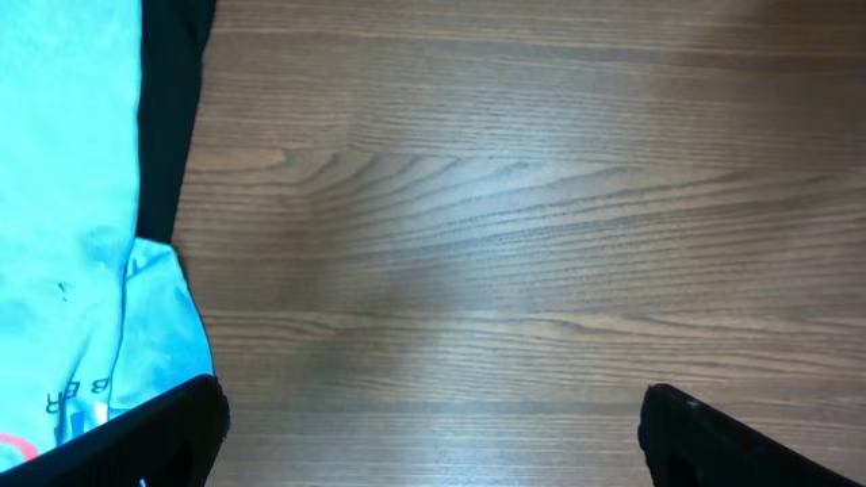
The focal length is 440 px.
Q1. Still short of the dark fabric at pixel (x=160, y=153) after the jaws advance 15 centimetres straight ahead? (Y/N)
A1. Y

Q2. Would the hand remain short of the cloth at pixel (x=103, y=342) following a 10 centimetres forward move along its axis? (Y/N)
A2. Y

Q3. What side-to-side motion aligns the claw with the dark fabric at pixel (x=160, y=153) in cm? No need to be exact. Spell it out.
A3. twenty centimetres to the left

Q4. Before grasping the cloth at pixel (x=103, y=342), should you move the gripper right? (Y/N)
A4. N

